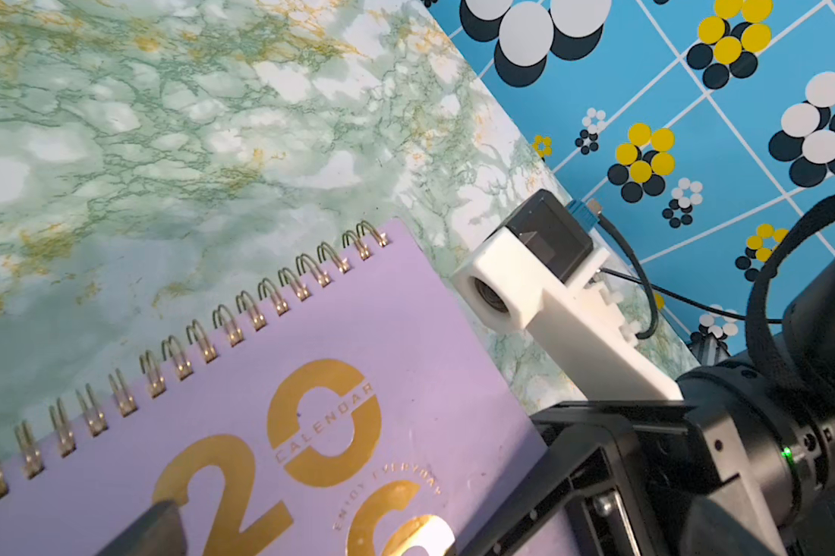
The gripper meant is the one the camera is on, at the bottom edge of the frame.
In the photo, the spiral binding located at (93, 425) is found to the left of the gripper.
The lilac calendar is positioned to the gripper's left.
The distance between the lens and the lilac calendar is 16.2 cm.
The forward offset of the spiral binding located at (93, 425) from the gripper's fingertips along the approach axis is 4.4 cm.
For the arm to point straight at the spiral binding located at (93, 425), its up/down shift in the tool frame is 2.1 cm down.
